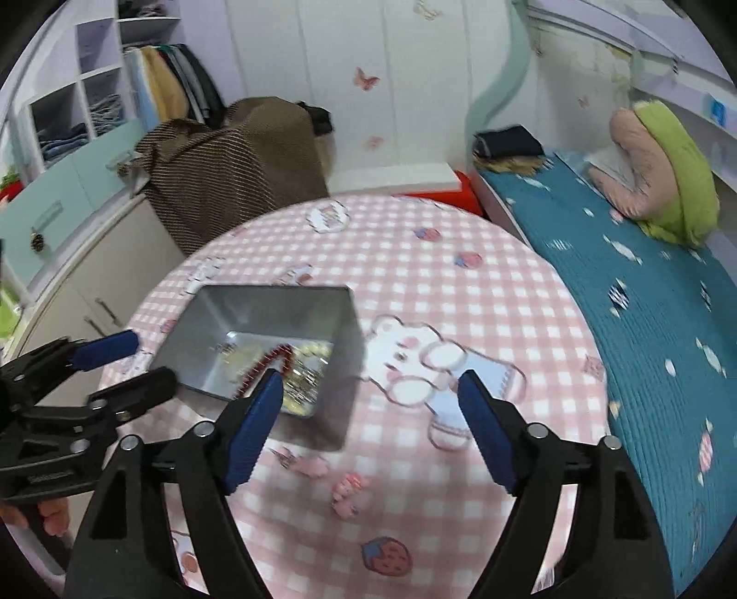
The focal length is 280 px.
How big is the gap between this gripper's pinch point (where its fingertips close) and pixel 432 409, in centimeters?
8.4

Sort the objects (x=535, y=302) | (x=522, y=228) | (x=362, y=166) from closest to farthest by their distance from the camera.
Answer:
(x=535, y=302)
(x=522, y=228)
(x=362, y=166)

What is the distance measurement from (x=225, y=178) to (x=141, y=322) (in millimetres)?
562

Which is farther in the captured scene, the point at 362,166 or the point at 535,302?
the point at 362,166

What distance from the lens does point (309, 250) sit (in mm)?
351

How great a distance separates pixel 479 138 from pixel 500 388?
1279 mm

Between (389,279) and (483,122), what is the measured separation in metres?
1.36

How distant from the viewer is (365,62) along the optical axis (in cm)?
100.8

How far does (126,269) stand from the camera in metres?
0.66

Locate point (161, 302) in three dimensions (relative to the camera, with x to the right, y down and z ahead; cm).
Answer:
(-29.8, 0.4, 33.1)

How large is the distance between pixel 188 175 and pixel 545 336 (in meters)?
0.98

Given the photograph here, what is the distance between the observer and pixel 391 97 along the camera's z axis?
1.14m

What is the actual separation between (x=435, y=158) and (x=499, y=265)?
131.3 centimetres

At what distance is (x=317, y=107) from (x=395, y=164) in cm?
52.4

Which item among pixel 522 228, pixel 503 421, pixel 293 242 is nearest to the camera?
pixel 503 421

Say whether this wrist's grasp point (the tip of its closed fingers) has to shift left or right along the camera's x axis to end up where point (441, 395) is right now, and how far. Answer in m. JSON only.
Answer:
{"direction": "right", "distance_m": 0.052}

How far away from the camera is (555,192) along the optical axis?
94.1 centimetres

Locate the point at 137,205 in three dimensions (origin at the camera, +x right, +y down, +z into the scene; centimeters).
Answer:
(-78.9, -32.3, 69.1)

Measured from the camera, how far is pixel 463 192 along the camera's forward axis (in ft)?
3.80

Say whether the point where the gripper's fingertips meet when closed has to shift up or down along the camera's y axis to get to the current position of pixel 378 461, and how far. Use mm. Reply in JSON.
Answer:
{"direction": "down", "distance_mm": 70}

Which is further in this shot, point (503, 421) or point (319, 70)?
point (319, 70)

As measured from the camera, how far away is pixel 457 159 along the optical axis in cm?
134.7

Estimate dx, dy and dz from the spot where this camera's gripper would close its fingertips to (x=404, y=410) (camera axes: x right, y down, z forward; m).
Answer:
(0.025, 0.042, 0.061)

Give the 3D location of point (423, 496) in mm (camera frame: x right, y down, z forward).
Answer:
(34, 123, 144)

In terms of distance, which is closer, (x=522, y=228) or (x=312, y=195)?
(x=522, y=228)

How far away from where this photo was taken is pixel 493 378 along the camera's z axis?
19.5 cm

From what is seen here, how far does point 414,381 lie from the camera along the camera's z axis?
20.6 cm
